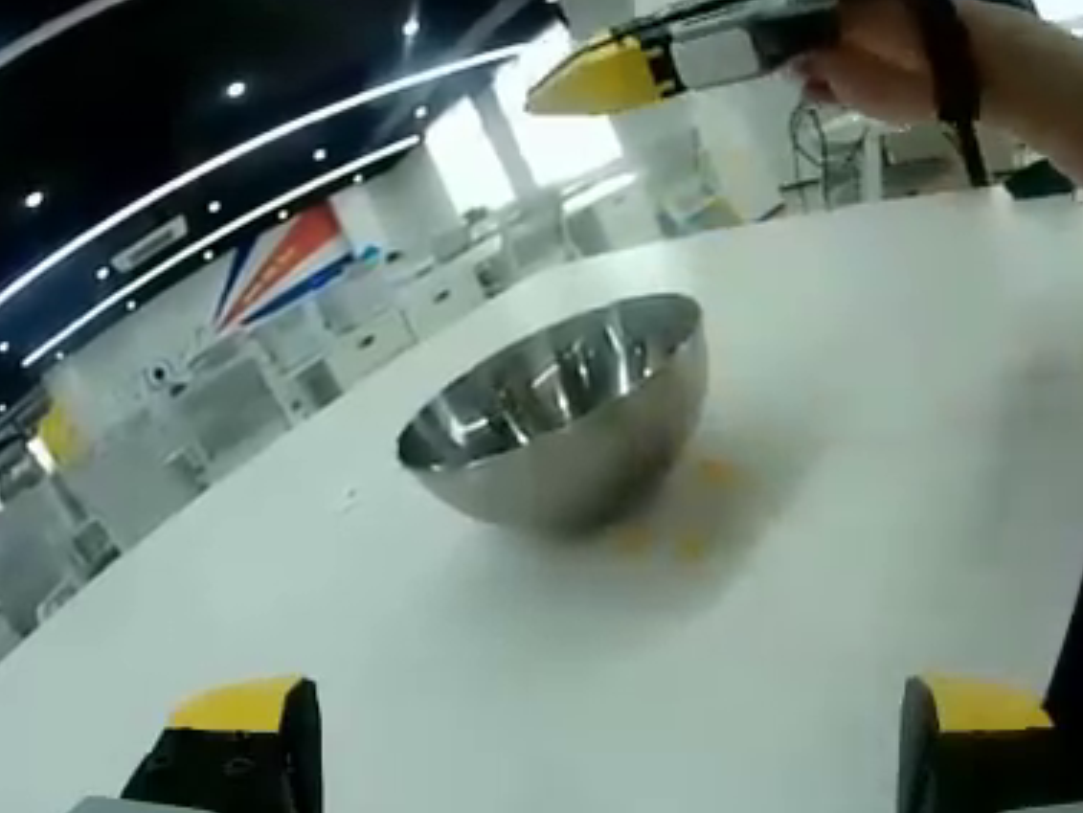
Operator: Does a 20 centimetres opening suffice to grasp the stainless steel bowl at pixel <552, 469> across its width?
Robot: yes
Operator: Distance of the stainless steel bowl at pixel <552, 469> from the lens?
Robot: about 28.8 centimetres
